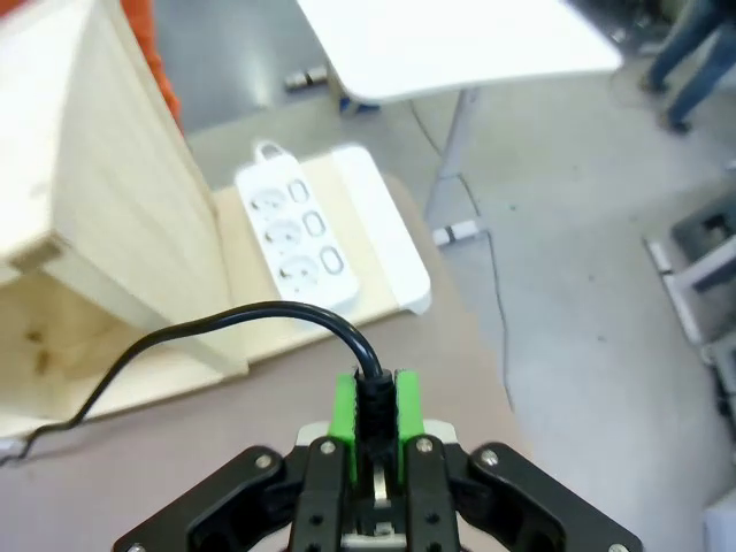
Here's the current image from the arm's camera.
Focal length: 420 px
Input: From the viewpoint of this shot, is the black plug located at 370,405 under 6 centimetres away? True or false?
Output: False
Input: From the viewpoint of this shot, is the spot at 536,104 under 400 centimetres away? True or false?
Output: True
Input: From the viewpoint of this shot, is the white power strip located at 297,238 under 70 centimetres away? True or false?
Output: True
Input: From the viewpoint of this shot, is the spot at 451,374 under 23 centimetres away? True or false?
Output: False
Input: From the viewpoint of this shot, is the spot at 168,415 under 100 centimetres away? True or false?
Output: True
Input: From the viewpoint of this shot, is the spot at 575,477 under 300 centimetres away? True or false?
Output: True
